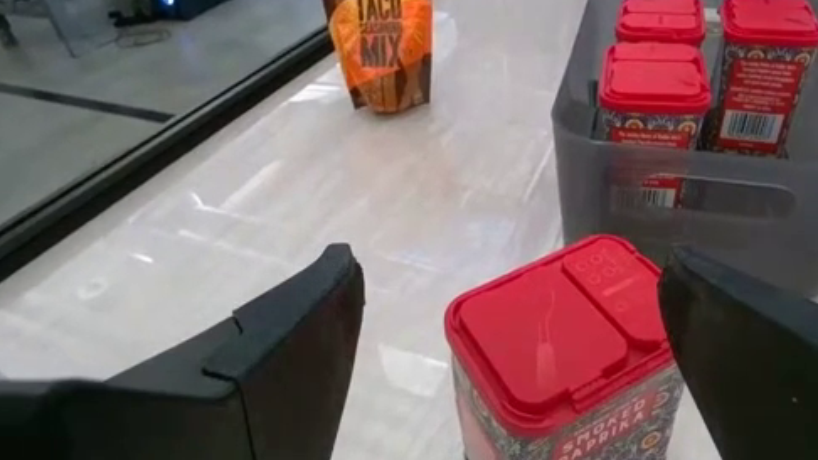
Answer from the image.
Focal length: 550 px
**Question:** Is the red box near <569, 351> rightward of where the gripper currently is? (yes/no)
**Answer:** yes

**Question:** What's the approach-axis offset to the red box near <569, 351> from the fingertips?
**Answer:** about 17 millimeters

**Question:** Up-down offset from the TCP line to the red box near <569, 351>, per the wrist camera?
**Answer:** down by 31 millimeters

